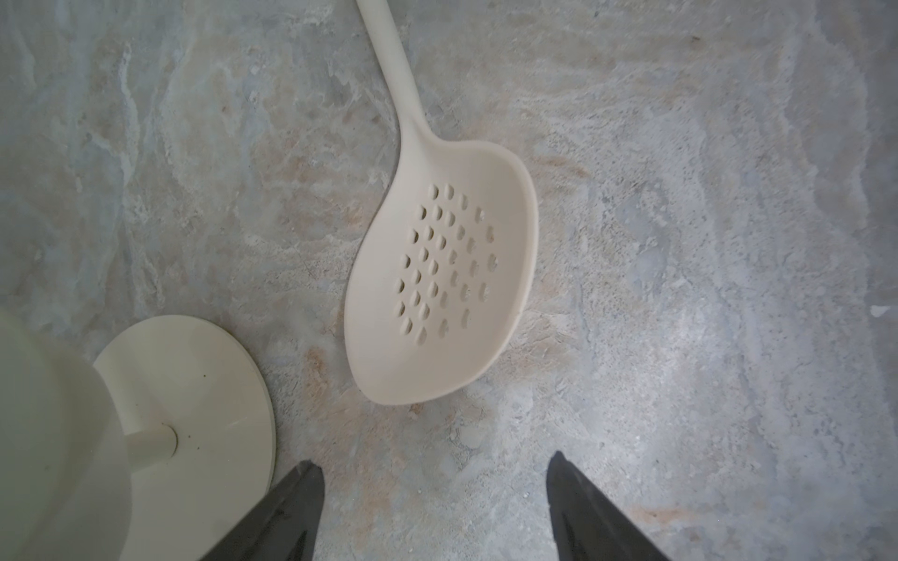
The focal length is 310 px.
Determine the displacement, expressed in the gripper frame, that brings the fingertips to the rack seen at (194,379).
13.8 centimetres to the left, 3.3 centimetres down, 7.7 centimetres forward
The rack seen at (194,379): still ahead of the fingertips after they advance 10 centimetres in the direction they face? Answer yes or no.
no
